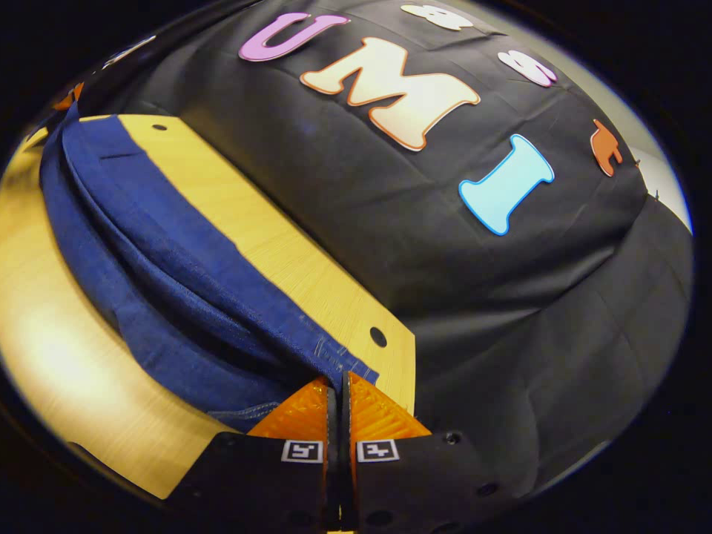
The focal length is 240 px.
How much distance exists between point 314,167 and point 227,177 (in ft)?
0.752

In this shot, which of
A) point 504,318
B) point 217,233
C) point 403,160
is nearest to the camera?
point 217,233

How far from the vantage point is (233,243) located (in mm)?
357

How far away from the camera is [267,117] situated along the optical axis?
0.452 metres

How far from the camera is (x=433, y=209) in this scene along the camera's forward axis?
1.633 feet

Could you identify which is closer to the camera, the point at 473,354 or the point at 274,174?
the point at 274,174

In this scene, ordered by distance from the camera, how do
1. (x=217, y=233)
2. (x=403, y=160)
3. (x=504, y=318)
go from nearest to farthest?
(x=217, y=233) < (x=403, y=160) < (x=504, y=318)

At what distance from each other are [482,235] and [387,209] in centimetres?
23.8

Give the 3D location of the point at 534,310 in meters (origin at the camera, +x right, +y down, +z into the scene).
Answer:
(0.606, 0.159, 0.620)

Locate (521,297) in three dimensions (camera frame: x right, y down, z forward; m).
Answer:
(0.521, 0.104, 0.603)

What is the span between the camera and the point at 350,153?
1.550 feet

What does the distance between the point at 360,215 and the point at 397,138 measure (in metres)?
0.219

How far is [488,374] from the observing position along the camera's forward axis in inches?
24.91

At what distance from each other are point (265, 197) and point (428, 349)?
72.6 centimetres

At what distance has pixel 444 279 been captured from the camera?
59.4 centimetres

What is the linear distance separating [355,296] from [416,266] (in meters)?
0.173

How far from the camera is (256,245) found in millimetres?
413

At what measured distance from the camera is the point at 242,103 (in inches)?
17.26

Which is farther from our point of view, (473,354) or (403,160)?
(473,354)

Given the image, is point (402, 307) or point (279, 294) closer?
point (279, 294)

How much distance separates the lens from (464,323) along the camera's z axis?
2.229ft

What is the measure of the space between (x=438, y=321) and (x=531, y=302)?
1.082 ft

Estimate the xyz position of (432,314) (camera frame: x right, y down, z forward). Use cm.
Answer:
(23.0, 16.1, 67.3)
